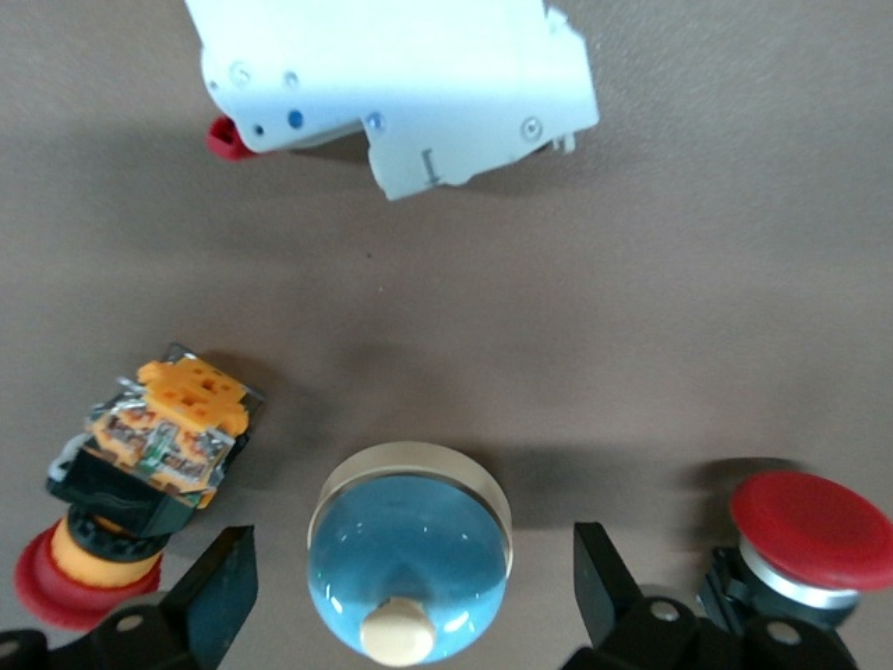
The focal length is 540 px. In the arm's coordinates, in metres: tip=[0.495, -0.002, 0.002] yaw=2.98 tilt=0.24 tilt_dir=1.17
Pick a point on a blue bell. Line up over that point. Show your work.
Blue bell: at (408, 559)
Where the gripper would land: (414, 533)
Gap right in the image ≈ 0.000 m
Gap up in the image ≈ 0.010 m, ignoring height (the point only appears below the landing spot because of the viewpoint)
Image right, in the arm's axes = (cos(yaw), sin(yaw)) = (cos(2.98), sin(2.98)) = (-0.987, 0.161)
Image up, in the arm's axes = (-sin(yaw), cos(yaw)) = (-0.161, -0.987)
Move = gap right · image right + gap up · image up = 0.000 · (-0.987, 0.161) + 0.010 · (-0.161, -0.987) = (-0.002, -0.010) m
New position = tip + move = (0.495, -0.002) + (-0.002, -0.010) = (0.493, -0.012) m
Distance to move = √((-0.002)² + (-0.010)²) = 0.010 m
Lined up to begin with (within 0.02 m)? 0.010 < 0.02, so yes
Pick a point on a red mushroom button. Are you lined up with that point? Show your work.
Red mushroom button: at (808, 538)
Where the gripper would land: (414, 533)
Gap right in the image ≈ 0.101 m
Gap up in the image ≈ 0.019 m
Image right, in the arm's axes = (cos(yaw), sin(yaw)) = (cos(2.98), sin(2.98)) = (-0.987, 0.161)
Image up, in the arm's axes = (-sin(yaw), cos(yaw)) = (-0.161, -0.987)
Move = gap right · image right + gap up · image up = 0.101 · (-0.987, 0.161) + 0.019 · (-0.161, -0.987) = (-0.103, -0.002) m
New position = tip + move = (0.495, -0.002) + (-0.103, -0.002) = (0.392, -0.004) m
Distance to move = √((-0.103)² + (-0.002)²) = 0.103 m
Lined up (within 0.02 m)? 0.103 ≥ 0.02, so no
